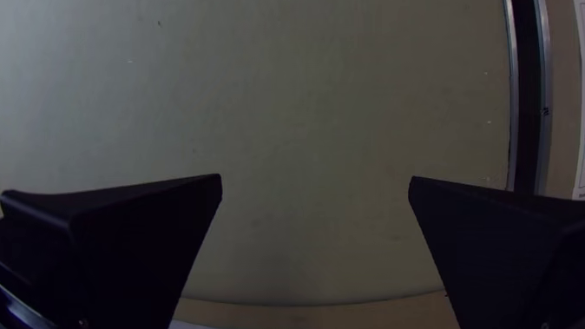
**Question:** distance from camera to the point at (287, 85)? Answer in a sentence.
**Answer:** The range from the camera to the point at (287, 85) is 47.3 cm.

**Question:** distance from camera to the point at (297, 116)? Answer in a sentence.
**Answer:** The range from the camera to the point at (297, 116) is 48.4 cm.

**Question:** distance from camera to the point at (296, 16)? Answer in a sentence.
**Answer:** The range from the camera to the point at (296, 16) is 44.3 cm.

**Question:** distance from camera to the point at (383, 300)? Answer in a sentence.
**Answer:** The range from the camera to the point at (383, 300) is 53.8 cm.

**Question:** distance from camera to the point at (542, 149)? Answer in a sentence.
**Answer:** The range from the camera to the point at (542, 149) is 44.4 cm.

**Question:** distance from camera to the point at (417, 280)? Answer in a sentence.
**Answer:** The range from the camera to the point at (417, 280) is 54.0 cm.

